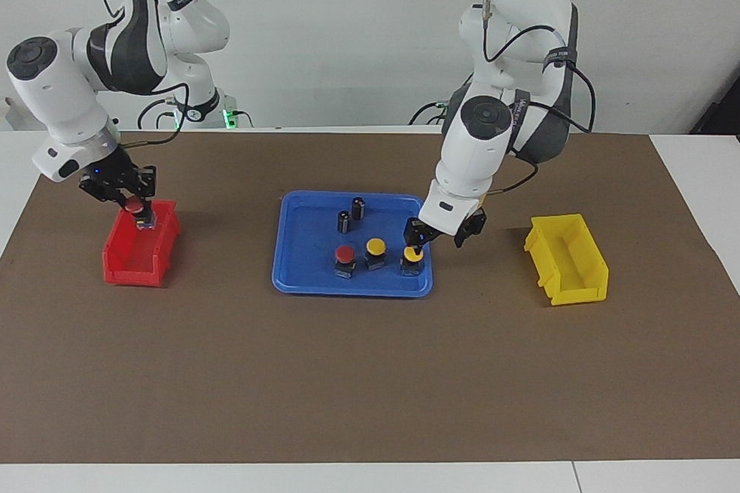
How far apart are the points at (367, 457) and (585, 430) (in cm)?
38.9
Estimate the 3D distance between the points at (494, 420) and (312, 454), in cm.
33.0
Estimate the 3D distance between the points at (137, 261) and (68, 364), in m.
0.234
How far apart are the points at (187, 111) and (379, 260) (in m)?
0.695
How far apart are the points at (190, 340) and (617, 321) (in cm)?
86.0
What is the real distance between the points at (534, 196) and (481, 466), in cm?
63.5
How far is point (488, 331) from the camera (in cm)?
92.6
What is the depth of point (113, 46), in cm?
67.4
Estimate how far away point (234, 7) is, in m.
1.602
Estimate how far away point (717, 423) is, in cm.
83.6
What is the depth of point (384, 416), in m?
0.828
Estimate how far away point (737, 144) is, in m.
1.265
